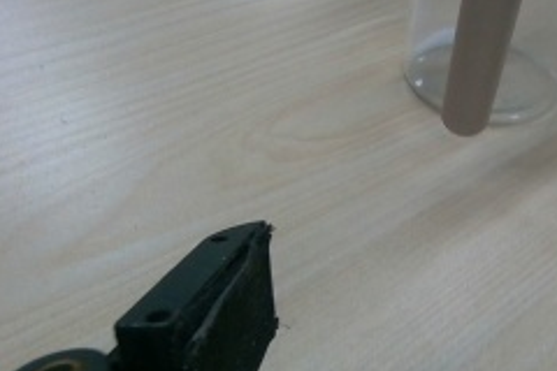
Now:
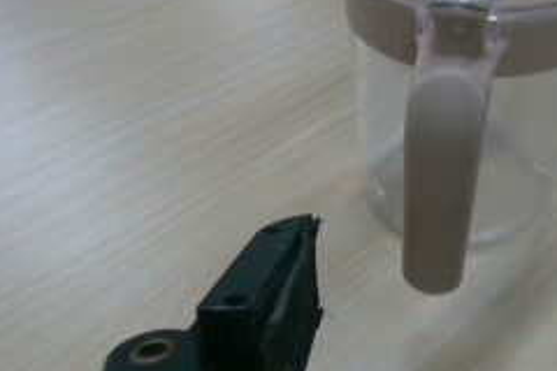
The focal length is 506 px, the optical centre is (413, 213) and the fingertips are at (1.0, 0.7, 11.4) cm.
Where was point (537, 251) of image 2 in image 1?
[547, 134]
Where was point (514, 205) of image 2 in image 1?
[531, 99]
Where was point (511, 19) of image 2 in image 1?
out of view
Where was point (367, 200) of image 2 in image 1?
[407, 83]
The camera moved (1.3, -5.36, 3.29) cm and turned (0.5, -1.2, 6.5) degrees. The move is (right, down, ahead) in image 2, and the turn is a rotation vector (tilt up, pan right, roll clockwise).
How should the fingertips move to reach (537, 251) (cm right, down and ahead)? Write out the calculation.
In image 1: (547, 134)
Lens distortion: small
Without the rotation = (547, 134) rotated by (-0.5, 1.2, -6.5) degrees = (549, 123)
Shift in y = 123 - 251 = -128 px
Pixels from centre = 123 - 213 = -90 px
Depth = (focal length × move down - pixels from centre × move ahead) / shift = (506 × (-5.36) - (-90) × 3.29) / (-128) = (-2712.16 - (-296.1)) / (-128) = -2416.06 / (-128) = 18.9 cm
Right of the camera = (x - centre x) × depth / focal length = (537 - 413) × 18.9 / 506 = 4.6 cm
Down from the camera = (y - centre y) × depth / focal length = (251 - 213) × 18.9 / 506 = 1.4 cm
From the fingertips = (right, down, depth) - fingertips = (4.6, 1.4, 18.9) - (1.0, 0.7, 11.4) = (3.6, 0.7, 7.5) cm
Between the fingers? no
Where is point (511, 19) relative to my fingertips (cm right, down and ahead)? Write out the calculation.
In image 1: out of view, so can't triangulate
Depth ≈ 12.7 cm
Right of the camera = (x - centre x) × depth / focal length = (511 - 413) × 12.7 / 506 = 2.5 cm
Down from the camera = (y - centre y) × depth / focal length = (19 - 213) × 12.7 / 506 = -4.9 cm
From the fingertips = (right, down, depth) - fingertips = (2.5, -4.9, 12.7) - (1.0, 0.7, 11.4) = (1.5, -5.6, 1.3) cm
Between the fingers? no
